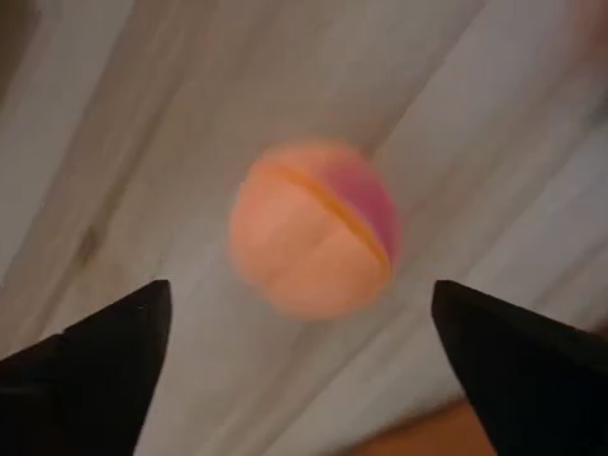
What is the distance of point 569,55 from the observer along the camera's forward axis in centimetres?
13.9

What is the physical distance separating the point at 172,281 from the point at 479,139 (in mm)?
123

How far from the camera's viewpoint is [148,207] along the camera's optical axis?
147 mm

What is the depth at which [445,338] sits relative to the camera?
105mm

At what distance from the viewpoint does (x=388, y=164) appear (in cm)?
14.7

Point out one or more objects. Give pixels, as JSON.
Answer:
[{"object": "peach-orange toy fruit", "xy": [314, 228]}]

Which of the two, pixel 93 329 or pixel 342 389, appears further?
pixel 342 389

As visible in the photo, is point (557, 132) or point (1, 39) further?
point (557, 132)

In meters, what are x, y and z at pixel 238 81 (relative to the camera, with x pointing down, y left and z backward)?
(-0.049, 0.022, -0.135)

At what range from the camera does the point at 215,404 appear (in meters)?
0.18

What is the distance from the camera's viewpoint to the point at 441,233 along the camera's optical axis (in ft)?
0.52

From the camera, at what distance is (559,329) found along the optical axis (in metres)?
0.08

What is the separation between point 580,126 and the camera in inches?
5.77

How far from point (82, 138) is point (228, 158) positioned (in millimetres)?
52

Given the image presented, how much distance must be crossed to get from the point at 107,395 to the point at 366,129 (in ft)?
0.37

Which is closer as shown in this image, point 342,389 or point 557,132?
point 557,132

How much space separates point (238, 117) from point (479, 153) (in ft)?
0.28

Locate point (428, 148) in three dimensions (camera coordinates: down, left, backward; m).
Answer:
(-0.027, -0.043, -0.146)
